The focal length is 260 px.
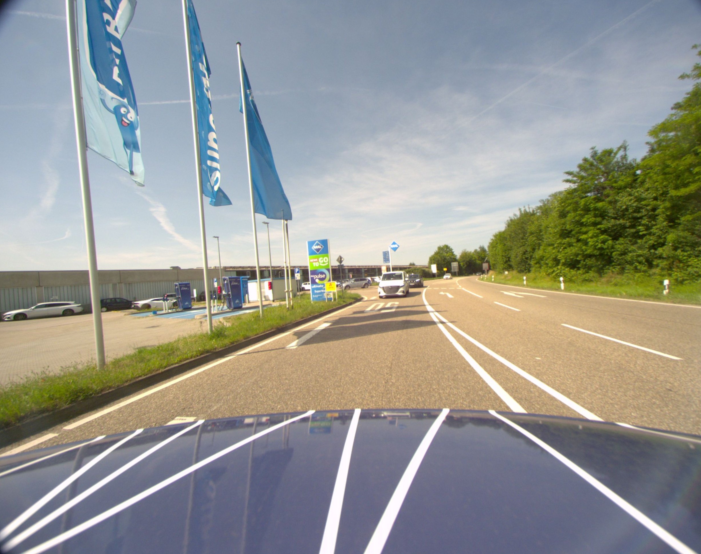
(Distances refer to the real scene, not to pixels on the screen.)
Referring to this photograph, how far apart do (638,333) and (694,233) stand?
1255cm

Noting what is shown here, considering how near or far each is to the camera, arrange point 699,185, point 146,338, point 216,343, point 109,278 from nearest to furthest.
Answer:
point 216,343 < point 146,338 < point 699,185 < point 109,278

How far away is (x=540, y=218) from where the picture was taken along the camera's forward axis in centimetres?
3135

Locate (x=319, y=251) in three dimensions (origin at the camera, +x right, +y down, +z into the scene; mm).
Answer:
(-1835, -1497, 15696)

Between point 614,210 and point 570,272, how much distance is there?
686 cm

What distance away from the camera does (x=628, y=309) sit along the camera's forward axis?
33.1ft

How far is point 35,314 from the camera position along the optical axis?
24.7 meters

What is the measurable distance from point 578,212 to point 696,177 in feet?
20.8

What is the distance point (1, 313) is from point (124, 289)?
29.1ft

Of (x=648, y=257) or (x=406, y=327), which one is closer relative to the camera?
(x=406, y=327)

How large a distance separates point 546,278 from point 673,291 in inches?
617

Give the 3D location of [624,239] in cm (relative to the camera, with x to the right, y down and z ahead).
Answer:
(1906, -260, 1753)

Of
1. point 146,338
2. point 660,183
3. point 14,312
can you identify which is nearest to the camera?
point 146,338

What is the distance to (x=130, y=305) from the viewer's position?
99.8ft

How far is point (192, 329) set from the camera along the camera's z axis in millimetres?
12603

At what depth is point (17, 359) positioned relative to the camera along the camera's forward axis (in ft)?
28.9

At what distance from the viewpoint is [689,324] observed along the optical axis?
7.21 meters

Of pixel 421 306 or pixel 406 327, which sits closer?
pixel 406 327

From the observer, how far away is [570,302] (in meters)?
13.0

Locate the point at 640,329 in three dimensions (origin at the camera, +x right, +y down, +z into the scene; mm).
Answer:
(7918, 1444, 6865)

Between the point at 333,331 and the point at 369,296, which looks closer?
the point at 333,331

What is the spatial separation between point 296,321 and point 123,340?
26.4ft

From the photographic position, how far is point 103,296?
100ft
